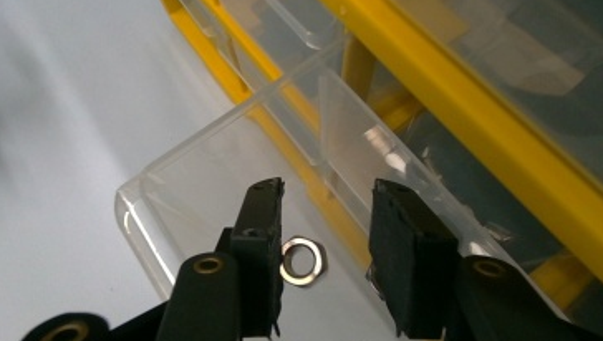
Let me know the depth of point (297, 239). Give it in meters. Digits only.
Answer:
0.285
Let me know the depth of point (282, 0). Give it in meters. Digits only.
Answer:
0.131
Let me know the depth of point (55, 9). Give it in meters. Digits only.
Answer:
0.394
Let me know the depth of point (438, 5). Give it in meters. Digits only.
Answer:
0.093
